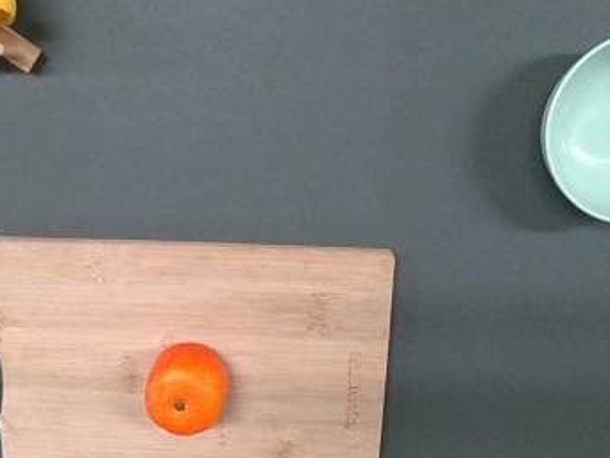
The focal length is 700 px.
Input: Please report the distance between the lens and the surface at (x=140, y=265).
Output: 55.2 cm
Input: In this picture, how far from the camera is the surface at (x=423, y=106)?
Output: 55.1 cm
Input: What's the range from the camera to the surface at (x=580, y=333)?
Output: 58.6 cm
